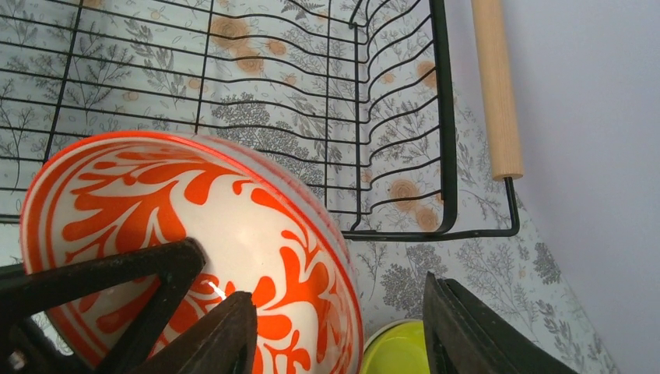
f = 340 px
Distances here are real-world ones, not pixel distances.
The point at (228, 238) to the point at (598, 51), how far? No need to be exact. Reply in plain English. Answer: The distance of the point at (228, 238) from the point at (598, 51) is about 38 centimeters.
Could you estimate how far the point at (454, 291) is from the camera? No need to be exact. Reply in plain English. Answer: The camera is separated from the point at (454, 291) by 8 centimeters.
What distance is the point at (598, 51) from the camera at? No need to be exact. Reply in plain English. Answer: In camera coordinates, the point at (598, 51) has a depth of 31 centimeters.
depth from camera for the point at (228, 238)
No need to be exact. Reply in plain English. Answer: The point at (228, 238) is at a depth of 14 centimeters.
